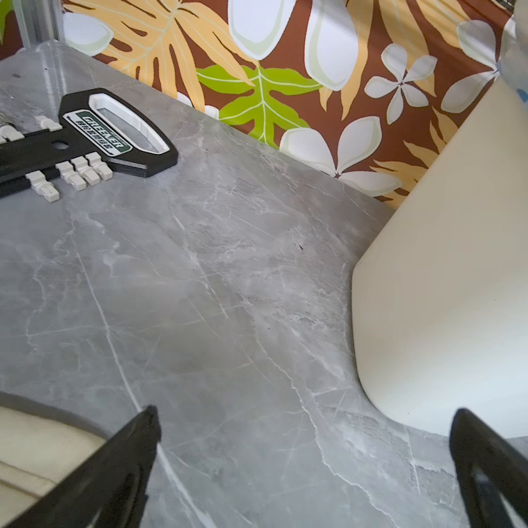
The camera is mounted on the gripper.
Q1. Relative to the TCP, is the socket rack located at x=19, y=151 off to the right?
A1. no

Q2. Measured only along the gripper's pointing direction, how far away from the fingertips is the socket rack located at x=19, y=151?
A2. 226 mm

